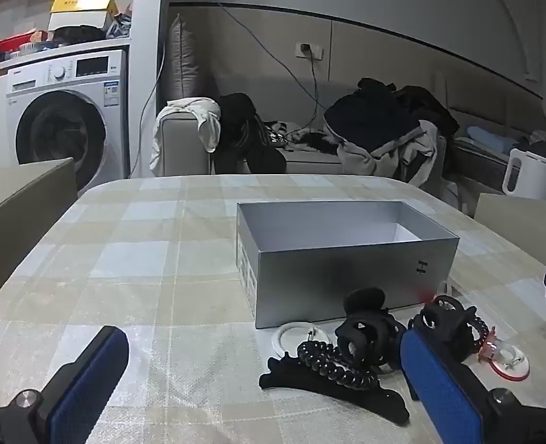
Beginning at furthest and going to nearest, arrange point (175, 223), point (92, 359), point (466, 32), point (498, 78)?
point (498, 78) > point (466, 32) > point (175, 223) > point (92, 359)

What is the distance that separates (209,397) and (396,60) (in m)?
2.349

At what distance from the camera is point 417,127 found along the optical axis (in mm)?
1348

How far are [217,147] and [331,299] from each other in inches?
41.74

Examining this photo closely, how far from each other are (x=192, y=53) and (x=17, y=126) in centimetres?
88.1

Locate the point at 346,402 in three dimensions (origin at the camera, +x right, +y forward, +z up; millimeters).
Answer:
(45, 165, -107)

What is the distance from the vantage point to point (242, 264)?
27.0 centimetres

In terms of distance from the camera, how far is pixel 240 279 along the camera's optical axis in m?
0.287

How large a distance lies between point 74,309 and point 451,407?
26.5 centimetres

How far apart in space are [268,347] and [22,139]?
4.843 feet

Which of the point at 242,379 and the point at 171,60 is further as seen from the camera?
the point at 171,60

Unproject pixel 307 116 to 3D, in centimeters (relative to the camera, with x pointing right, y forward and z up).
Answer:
(19.5, 170.7, 58.5)

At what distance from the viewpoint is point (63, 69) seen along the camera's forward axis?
1.040 metres

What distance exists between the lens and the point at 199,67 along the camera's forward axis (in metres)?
1.401

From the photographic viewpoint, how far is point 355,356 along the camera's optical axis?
0.581ft

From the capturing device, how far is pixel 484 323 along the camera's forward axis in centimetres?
22.4

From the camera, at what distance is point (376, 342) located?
0.580 feet

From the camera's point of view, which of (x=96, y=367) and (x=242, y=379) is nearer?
(x=96, y=367)

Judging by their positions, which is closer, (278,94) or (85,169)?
(85,169)

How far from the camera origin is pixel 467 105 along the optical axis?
2.095 m

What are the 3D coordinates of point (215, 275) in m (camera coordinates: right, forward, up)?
(-0.053, 0.294, -0.050)

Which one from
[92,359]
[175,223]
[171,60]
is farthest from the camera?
[171,60]

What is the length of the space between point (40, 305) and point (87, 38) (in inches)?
56.76
